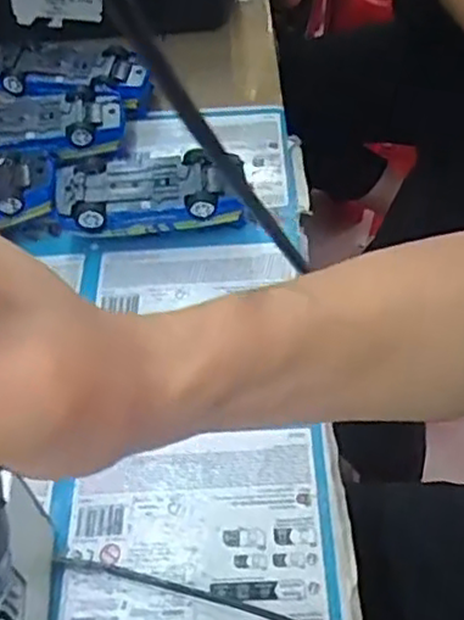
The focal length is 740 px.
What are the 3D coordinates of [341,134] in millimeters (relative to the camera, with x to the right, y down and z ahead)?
(162, -259, 1080)

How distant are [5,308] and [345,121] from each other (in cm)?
95.2

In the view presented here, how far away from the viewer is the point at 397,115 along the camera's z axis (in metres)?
1.031

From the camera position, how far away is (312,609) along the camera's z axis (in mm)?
379

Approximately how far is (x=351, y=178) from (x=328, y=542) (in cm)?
81.6

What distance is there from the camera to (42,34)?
0.678m

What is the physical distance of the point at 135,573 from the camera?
0.395 metres

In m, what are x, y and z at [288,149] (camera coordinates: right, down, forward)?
(0.044, -0.126, 0.573)

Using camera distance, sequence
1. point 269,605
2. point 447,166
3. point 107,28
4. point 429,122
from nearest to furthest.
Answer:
point 269,605 → point 107,28 → point 447,166 → point 429,122

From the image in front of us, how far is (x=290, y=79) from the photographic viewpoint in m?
1.041

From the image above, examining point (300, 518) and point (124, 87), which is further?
point (124, 87)

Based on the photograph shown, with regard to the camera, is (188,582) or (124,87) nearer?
(188,582)

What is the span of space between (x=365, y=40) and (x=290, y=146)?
476 millimetres

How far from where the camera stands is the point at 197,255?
1.692 feet

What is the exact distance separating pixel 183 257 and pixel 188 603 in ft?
0.736

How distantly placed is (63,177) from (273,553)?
283 millimetres

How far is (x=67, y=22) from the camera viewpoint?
2.204 feet

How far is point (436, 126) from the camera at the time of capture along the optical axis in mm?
1039

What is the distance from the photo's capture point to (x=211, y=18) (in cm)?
68.3

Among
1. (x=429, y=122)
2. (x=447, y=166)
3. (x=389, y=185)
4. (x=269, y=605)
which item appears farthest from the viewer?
(x=389, y=185)

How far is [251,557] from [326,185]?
0.831 meters

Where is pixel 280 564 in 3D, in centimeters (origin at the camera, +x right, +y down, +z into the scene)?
(2.5, 12.9, 39.3)

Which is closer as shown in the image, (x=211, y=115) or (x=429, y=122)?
(x=211, y=115)
